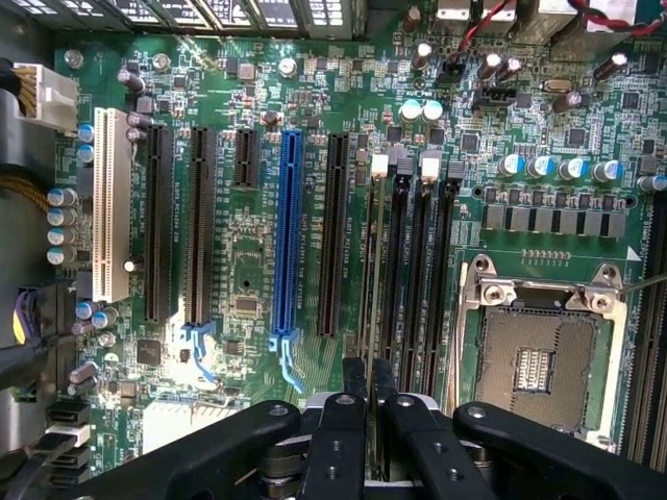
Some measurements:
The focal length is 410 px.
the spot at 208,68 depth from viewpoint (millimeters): 185
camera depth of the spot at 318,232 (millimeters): 189
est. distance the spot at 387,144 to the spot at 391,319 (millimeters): 79
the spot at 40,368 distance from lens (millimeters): 150
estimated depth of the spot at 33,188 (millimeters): 184
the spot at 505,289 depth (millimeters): 181
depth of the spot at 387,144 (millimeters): 183
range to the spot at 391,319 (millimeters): 187
